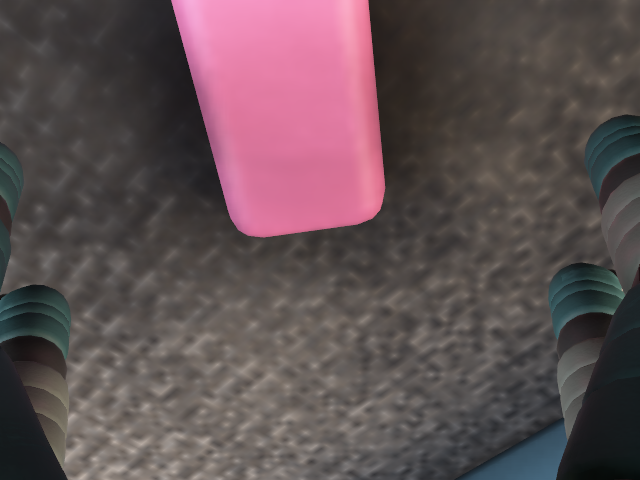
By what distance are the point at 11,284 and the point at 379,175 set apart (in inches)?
4.61

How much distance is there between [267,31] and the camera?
0.367 ft

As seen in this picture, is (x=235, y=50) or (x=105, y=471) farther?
(x=105, y=471)

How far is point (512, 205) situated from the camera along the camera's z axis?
161 millimetres

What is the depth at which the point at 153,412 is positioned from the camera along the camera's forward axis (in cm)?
20.3

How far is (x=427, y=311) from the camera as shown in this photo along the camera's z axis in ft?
0.59

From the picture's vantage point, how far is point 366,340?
0.615 feet

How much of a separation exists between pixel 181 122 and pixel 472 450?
0.17 metres

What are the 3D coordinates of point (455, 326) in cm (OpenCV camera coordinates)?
(4.5, 2.8, 18.5)

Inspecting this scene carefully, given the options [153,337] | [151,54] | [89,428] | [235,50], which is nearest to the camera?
[235,50]

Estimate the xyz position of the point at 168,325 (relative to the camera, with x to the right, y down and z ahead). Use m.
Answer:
(-0.049, 0.027, 0.181)

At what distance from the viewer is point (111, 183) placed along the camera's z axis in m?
0.15

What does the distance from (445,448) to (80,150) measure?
0.555ft

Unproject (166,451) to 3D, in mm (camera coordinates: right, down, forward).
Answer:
(-59, 81, 215)

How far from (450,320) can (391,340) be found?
0.067ft

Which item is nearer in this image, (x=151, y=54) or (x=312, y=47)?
(x=312, y=47)

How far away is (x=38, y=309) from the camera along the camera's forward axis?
0.13 m

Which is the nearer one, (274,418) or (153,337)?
(153,337)

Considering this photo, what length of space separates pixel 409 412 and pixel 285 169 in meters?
0.12

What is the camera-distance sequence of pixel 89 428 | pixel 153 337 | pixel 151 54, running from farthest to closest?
1. pixel 89 428
2. pixel 153 337
3. pixel 151 54

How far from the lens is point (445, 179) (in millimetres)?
156

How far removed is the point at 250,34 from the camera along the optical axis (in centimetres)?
11.2

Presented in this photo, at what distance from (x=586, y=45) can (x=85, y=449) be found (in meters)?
0.21
